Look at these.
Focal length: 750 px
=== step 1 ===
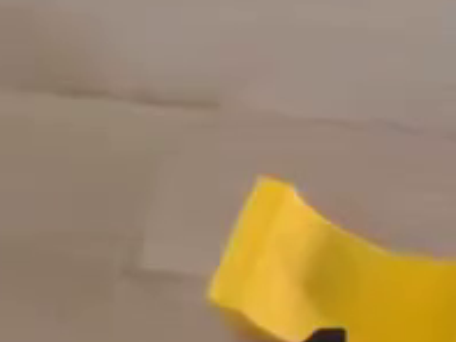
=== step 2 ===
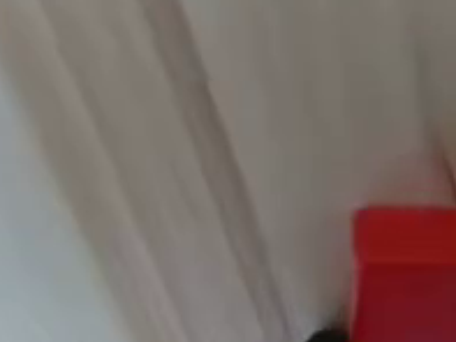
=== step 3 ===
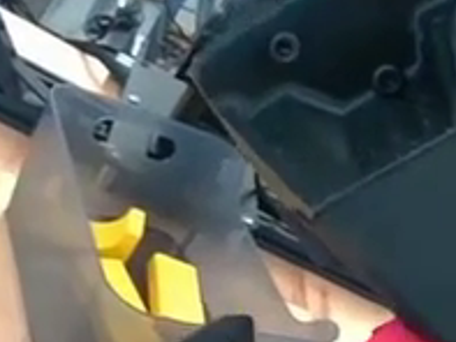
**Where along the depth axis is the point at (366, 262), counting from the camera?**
9.2 centimetres

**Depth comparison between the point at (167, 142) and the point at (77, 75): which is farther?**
The point at (77, 75)

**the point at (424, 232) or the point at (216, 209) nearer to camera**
The point at (424, 232)

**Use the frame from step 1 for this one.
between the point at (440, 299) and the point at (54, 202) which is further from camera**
The point at (54, 202)

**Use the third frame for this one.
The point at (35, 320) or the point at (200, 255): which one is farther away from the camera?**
The point at (200, 255)

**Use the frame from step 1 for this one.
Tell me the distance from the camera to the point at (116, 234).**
19.5 centimetres

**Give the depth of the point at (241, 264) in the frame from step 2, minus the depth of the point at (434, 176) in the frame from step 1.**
-7.8 centimetres

